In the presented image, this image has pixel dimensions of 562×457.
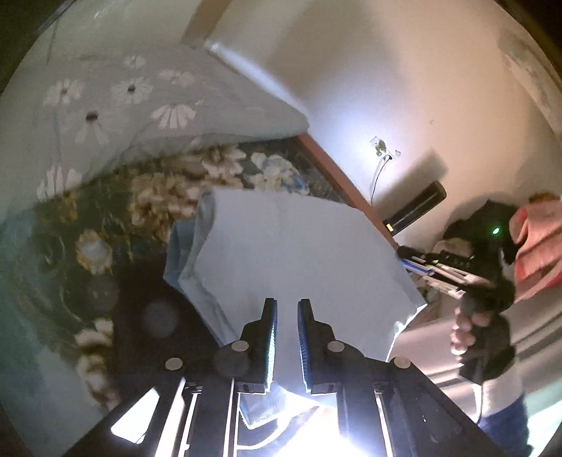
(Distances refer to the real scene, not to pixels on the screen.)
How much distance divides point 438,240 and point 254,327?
70.04 inches

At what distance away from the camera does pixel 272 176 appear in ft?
1.79

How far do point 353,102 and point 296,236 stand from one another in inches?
67.85

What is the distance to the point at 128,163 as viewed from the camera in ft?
1.09

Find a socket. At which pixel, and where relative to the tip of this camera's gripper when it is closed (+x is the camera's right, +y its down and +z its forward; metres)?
[381, 148], offset (0.742, -0.775, 1.268)

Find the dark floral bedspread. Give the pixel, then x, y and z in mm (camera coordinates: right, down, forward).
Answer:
[116, 218], at (-297, -47, 290)

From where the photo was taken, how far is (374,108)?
4.247 ft

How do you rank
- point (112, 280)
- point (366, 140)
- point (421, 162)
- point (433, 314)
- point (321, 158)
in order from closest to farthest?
point (112, 280)
point (321, 158)
point (433, 314)
point (421, 162)
point (366, 140)

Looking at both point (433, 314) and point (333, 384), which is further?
point (433, 314)

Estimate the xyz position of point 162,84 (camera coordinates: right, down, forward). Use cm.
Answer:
(-40.9, -53.5, 47.7)

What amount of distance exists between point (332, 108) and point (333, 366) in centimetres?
189.3

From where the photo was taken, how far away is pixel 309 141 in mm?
754

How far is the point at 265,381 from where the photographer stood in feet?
0.20

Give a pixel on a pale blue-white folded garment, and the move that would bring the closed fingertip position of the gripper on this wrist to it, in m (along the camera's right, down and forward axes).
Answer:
(292, 246), offset (0.006, -0.033, 0.045)

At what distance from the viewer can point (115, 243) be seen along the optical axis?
0.27 meters

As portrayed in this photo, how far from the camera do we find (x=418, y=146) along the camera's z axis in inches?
47.93

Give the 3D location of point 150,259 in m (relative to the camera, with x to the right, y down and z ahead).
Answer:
(-0.218, 0.024, 0.299)

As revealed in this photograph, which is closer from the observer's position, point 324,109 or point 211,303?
point 211,303

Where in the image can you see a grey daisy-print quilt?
(116, 98)

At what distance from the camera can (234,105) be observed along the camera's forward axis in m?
0.55

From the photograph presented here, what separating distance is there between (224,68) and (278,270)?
3.534 ft
